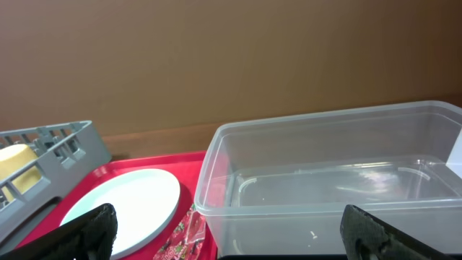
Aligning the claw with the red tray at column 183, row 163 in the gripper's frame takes 9.4 cm to the left and 18.9 cm down.
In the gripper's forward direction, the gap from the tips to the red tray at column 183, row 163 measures 33.1 cm.
